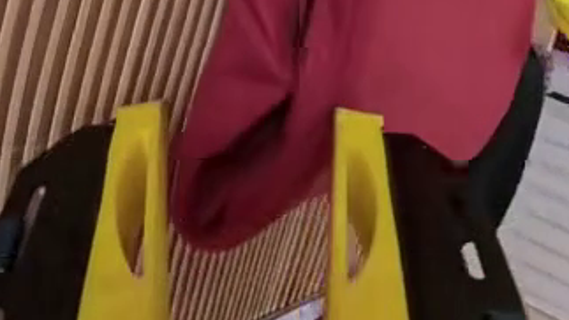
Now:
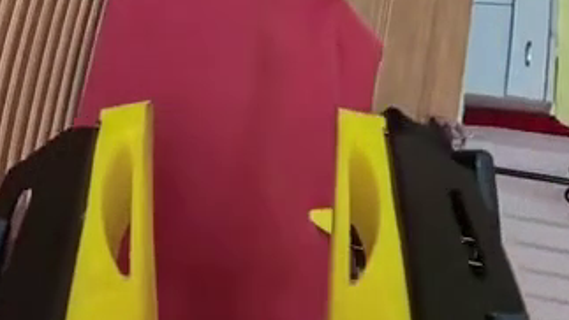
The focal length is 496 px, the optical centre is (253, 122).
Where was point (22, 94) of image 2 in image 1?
[166, 21]
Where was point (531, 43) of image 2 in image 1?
out of view
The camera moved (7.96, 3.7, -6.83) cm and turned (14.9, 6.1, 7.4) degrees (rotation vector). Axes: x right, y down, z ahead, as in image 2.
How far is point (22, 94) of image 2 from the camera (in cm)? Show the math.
Match in image 1: (166, 21)
Lens distortion: too large to triangulate
Estimated depth: about 29.4 cm
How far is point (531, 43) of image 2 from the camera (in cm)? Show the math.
Match in image 1: out of view, so can't triangulate
Estimated depth: about 238.9 cm
